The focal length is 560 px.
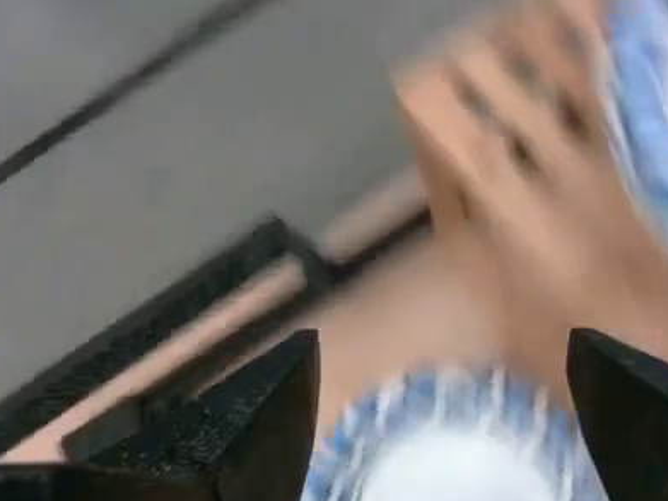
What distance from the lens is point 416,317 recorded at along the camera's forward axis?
1.280ft

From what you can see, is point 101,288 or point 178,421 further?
point 101,288

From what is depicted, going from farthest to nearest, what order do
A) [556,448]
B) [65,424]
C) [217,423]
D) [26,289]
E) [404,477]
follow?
[26,289], [65,424], [404,477], [556,448], [217,423]

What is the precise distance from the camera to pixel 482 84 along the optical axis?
0.25 meters

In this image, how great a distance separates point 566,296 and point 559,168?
2.20 inches

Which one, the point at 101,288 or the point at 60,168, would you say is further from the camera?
the point at 60,168

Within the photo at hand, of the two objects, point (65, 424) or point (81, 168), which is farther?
point (81, 168)

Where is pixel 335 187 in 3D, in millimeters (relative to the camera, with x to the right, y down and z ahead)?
(9, -164, 1455)

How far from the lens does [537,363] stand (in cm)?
35.4

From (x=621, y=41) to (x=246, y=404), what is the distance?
0.20 meters

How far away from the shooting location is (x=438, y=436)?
1.141 feet

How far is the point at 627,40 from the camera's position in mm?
194

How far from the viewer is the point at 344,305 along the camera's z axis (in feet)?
1.34

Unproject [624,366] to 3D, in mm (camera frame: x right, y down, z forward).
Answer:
(45, 18, 81)

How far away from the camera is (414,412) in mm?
356

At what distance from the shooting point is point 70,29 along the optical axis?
2041 mm

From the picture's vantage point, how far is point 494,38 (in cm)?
25.6

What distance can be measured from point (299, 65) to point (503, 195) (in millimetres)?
1547

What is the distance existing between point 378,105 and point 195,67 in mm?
634

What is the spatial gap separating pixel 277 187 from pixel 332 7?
0.64 metres

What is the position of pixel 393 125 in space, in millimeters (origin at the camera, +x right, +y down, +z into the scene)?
(164, -334, 1481)

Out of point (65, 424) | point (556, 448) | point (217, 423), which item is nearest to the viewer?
point (217, 423)

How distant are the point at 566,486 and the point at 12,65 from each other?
7.493ft
